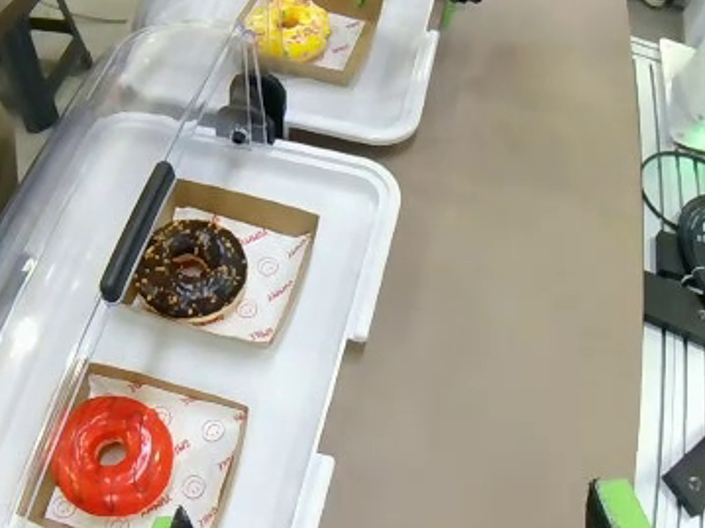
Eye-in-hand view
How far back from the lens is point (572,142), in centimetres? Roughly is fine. 72
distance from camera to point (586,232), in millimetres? 665
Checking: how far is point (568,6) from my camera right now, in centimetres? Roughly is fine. 85
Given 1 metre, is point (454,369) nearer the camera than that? Yep
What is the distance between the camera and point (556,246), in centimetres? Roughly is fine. 65
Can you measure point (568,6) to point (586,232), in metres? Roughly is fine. 0.36
